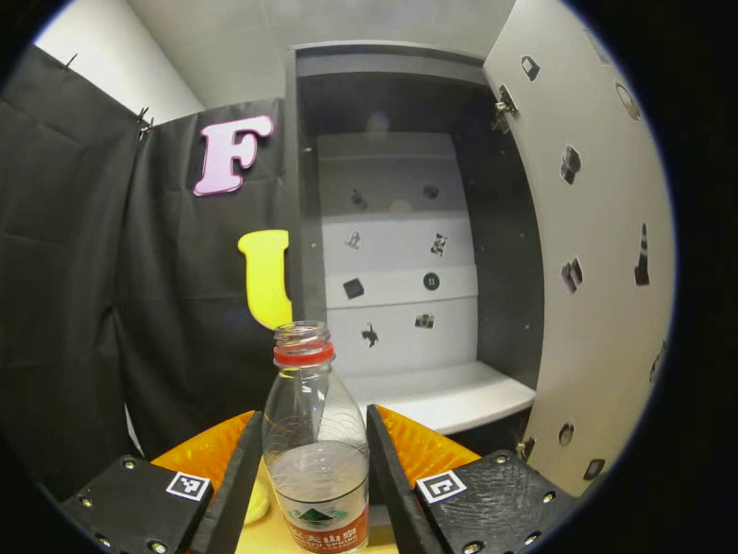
Looking through the camera, the open cabinet near 411,242 is about 65.5cm away.
Measured from the camera, point 178,276 is 79.1cm away.
Point 568,224 has a depth from the camera of 33.5cm.
A straight line from point 313,70 to the open cabinet near 411,242 would be 44.0cm long.
Of the two, point 205,231 and point 313,70, the one nearest the camera is point 313,70.
